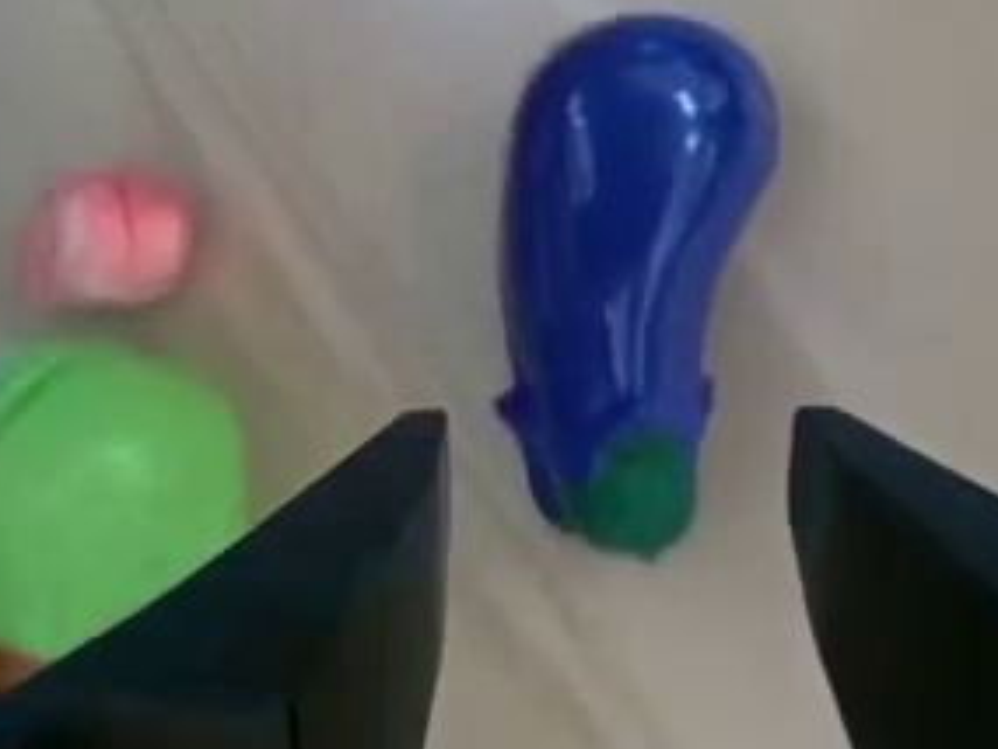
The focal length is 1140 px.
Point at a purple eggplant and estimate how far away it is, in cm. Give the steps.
Pixel: (632, 243)
Opposite edges: (556, 524), (673, 20)
Span in pixels = sqrt((673 - 556)^2 + (524 - 20)^2) = 517 px
Real span: about 7.0 cm
Distance from the camera = focal length * real span / span in pixels = 1140 * 7.0 / 517 = 15.4 cm
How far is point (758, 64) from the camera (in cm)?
15.4
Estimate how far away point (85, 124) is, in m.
0.20
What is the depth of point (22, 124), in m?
0.21
